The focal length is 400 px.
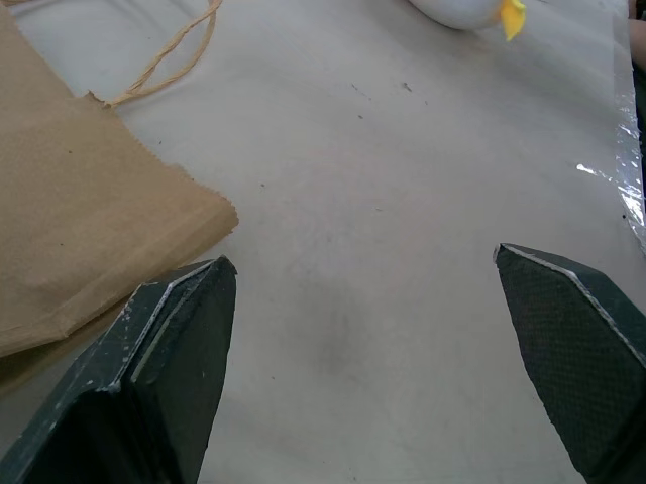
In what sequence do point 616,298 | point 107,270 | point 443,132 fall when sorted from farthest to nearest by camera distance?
point 443,132 → point 107,270 → point 616,298

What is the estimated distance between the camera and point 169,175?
13.6cm

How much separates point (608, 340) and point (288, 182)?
0.129 meters

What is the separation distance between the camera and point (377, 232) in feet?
0.553

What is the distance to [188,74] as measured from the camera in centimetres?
18.5

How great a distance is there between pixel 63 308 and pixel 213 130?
9.9 centimetres

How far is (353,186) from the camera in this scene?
0.180 m

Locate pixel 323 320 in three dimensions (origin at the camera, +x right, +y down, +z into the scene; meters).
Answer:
(0.000, 0.027, 0.138)

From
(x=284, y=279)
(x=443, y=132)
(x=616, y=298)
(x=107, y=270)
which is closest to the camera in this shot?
(x=616, y=298)

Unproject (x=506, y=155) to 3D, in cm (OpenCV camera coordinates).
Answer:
(10.6, -5.0, 23.1)

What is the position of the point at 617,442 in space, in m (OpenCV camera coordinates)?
(0.045, 0.031, 0.061)

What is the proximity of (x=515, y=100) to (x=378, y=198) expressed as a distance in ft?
0.534

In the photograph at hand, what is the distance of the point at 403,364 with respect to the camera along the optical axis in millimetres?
138

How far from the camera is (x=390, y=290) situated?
153mm

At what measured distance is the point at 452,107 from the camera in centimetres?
24.3

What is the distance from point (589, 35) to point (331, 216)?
400 millimetres

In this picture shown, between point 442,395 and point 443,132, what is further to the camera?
point 443,132

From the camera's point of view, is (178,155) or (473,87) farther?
(473,87)

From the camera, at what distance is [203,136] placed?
0.544 feet

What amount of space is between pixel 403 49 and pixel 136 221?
21.9 centimetres

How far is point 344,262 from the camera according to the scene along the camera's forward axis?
15.5cm

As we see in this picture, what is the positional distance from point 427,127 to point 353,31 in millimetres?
90

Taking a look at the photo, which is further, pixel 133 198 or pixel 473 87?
pixel 473 87
